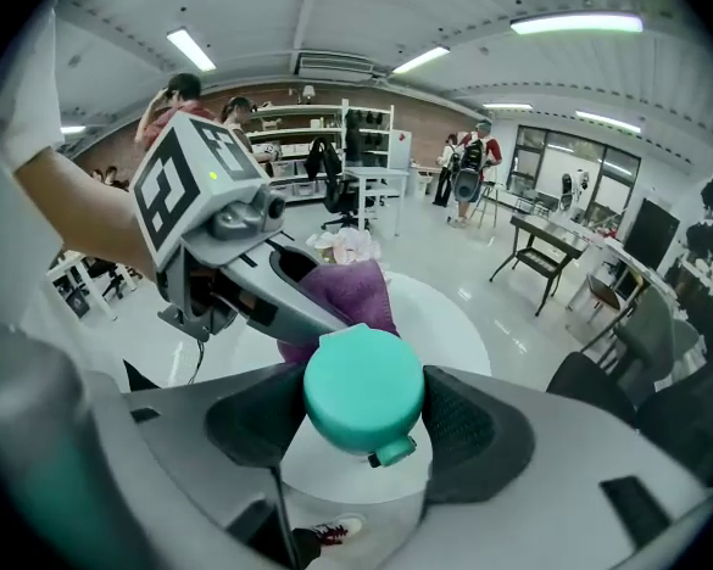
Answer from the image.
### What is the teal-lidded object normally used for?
holding drinks

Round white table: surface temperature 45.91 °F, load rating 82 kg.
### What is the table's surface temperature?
45.91 °F

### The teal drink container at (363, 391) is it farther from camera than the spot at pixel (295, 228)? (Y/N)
N

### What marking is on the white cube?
black and white square tag patterns

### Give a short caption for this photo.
A gripper holds a teal-capped bottle over a round white table while another gripper holds a purple cloth in a busy workshop.

